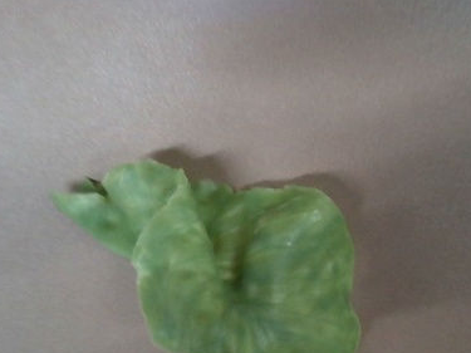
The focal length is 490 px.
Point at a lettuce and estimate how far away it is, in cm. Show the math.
Pixel: (244, 271)
Edges: (147, 323), (325, 196)
Apparent size = sqrt((325 - 147)^2 + (323 - 196)^2) = 219 px
Real size: about 8.0 cm
Distance = focal length * real size / apparent size = 490 * 8.0 / 219 = 17.9 cm
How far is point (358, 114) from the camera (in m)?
0.183
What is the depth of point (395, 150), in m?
0.187
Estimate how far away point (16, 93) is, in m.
0.182
